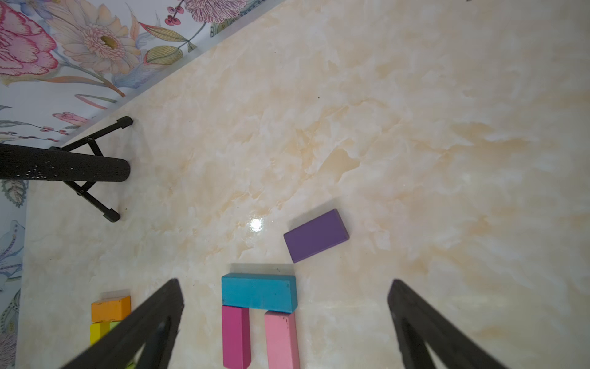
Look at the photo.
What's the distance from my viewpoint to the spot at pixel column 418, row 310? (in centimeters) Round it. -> 8
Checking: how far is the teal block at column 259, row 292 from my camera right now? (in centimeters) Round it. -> 22
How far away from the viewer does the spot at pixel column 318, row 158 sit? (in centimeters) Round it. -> 23
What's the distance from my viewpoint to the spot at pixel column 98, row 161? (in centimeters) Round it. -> 32
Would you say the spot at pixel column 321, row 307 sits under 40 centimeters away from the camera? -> yes
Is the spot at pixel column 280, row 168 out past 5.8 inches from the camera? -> yes
